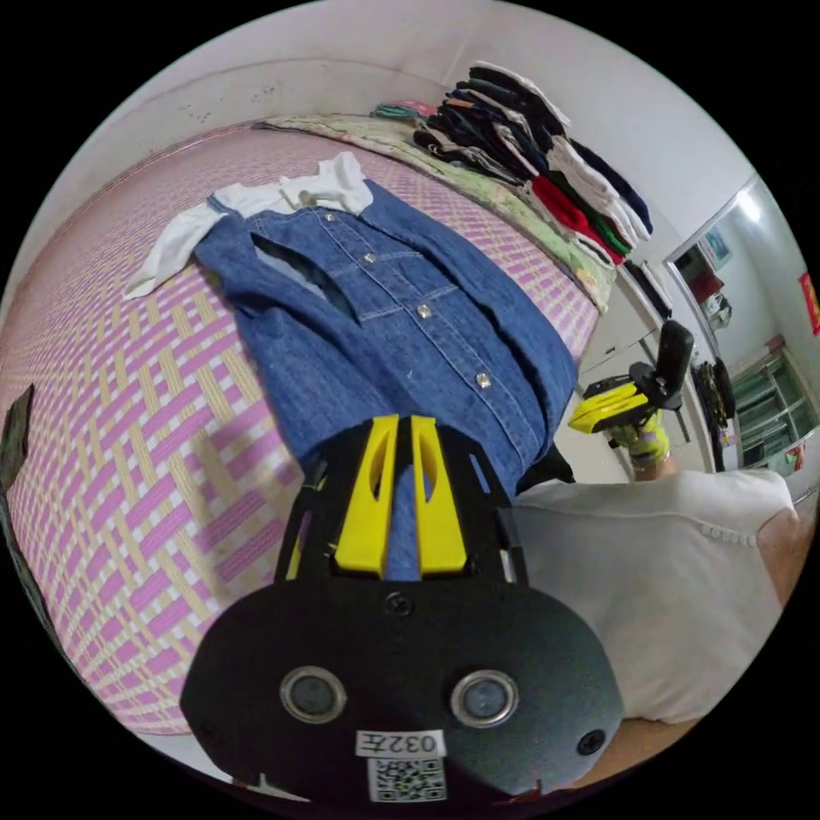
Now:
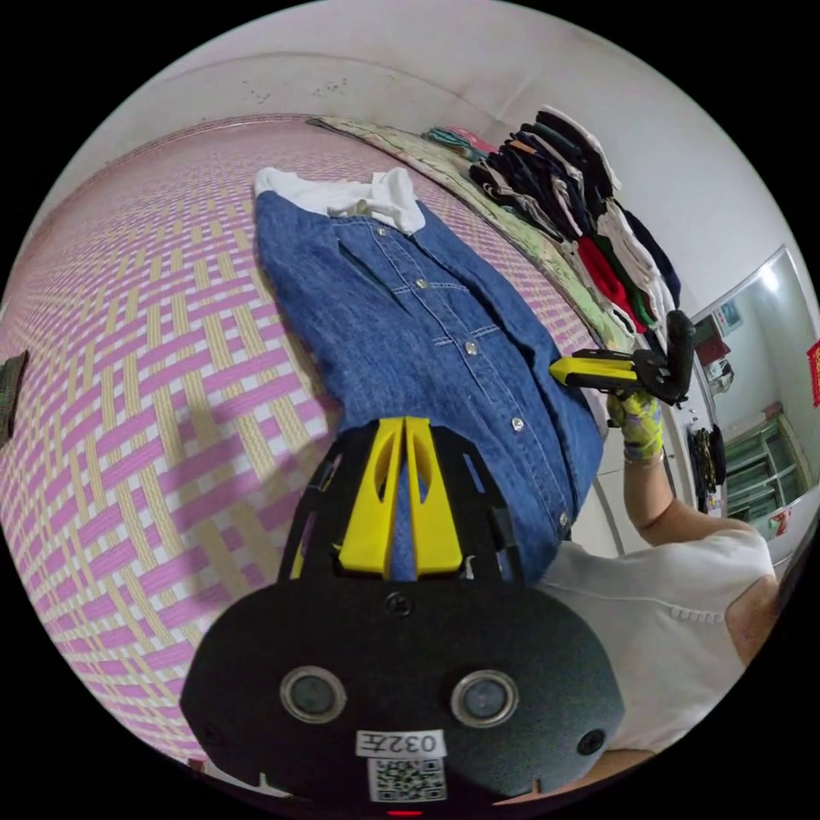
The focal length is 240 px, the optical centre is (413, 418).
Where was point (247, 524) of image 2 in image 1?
[215, 450]
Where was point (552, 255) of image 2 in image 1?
[505, 198]
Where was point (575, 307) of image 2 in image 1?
[536, 242]
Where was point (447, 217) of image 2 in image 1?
[394, 185]
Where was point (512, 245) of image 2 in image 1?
[461, 195]
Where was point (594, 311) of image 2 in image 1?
[558, 243]
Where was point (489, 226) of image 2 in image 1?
[436, 182]
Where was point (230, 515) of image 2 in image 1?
[203, 446]
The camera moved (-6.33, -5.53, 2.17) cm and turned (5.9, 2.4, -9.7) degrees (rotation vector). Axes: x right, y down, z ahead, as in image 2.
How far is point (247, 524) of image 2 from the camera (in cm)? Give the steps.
Match in image 1: (215, 450)
Lens distortion: too large to triangulate
Estimated depth ≈ 12.5 cm
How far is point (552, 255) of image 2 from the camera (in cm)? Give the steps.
Match in image 1: (505, 198)
Lens distortion: too large to triangulate
Estimated depth ≈ 55.6 cm
